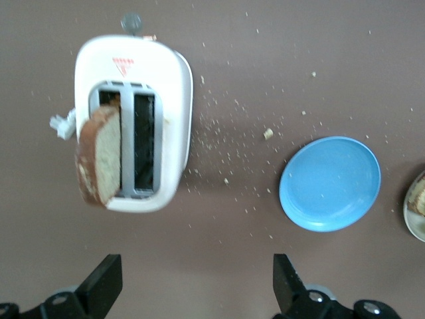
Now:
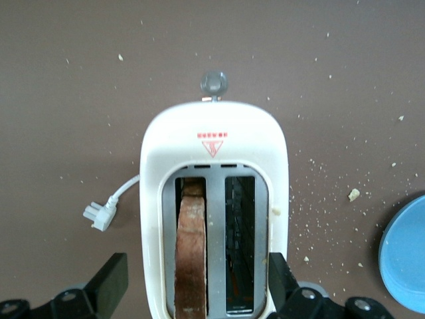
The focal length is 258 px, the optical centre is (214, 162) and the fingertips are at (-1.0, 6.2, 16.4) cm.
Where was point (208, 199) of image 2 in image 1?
[122, 108]
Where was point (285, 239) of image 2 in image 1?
[176, 144]
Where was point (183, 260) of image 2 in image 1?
[84, 132]
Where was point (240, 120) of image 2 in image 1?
[143, 52]
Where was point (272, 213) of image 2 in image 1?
[165, 122]
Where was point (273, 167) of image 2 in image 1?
[167, 89]
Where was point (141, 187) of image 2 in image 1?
[75, 94]
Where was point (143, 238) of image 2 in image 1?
[77, 132]
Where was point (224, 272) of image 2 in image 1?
[133, 161]
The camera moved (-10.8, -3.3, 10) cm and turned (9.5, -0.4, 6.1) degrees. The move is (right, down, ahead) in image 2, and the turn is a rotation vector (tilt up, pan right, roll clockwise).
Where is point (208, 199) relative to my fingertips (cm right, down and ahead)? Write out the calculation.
Same point in image 1: (122, 108)
Lens distortion: small
With the camera's turn undone = (122, 108) rotated by (-9.5, 0.4, -6.1) degrees = (123, 161)
Parallax in x = 123 - 208 = -85 px
Pixels from centre = 123 - 214 = -91 px
Depth = (focal length * move right - pixels from centre * move ahead) / parallax = (258 * (-10.8) - (-91) * 10) / (-85) = (-2786.4 - (-910)) / (-85) = -1876.4 / (-85) = 22.1 cm
Right of the camera = (x - centre x) * depth / focal length = (208 - 214) * 22.1 / 258 = -0.5 cm
Down from the camera = (y - centre y) * depth / focal length = (199 - 162) * 22.1 / 258 = 3.2 cm
Offset = (right, down, depth) - fingertips = (-0.5, 3.2, 22.1) - (-1.0, 6.2, 16.4) = (0.5, -3.0, 5.7) cm
Between the fingers? no
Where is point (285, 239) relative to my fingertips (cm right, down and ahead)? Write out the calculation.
Same point in image 1: (176, 144)
Lens distortion: small
With the camera's turn undone = (176, 144) rotated by (-9.5, 0.4, -6.1) degrees = (178, 191)
Parallax in x = 178 - 285 = -107 px
Pixels from centre = 178 - 214 = -36 px
Depth = (focal length * move right - pixels from centre * move ahead) / parallax = (258 * (-10.8) - (-36) * 10) / (-107) = (-2786.4 - (-360)) / (-107) = -2426.4 / (-107) = 22.7 cm
Right of the camera = (x - centre x) * depth / focal length = (285 - 214) * 22.7 / 258 = 6.2 cm
Down from the camera = (y - centre y) * depth / focal length = (239 - 162) * 22.7 / 258 = 6.8 cm
Offset = (right, down, depth) - fingertips = (6.2, 6.8, 22.7) - (-1.0, 6.2, 16.4) = (7.2, 0.6, 6.3) cm
Between the fingers? no
